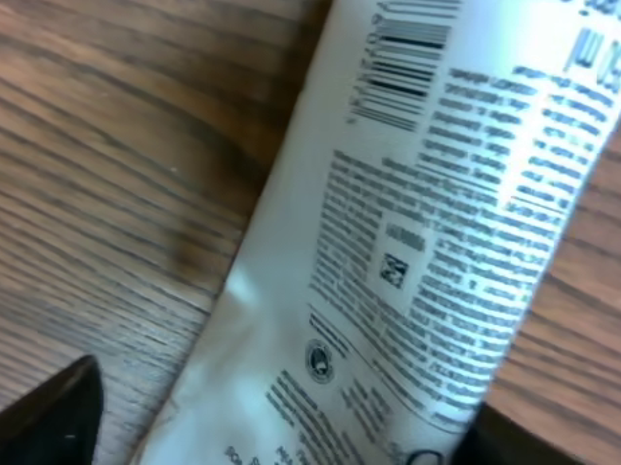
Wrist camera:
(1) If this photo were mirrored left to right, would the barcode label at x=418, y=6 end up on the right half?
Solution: No
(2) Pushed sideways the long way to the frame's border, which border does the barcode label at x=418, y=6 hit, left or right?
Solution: Left
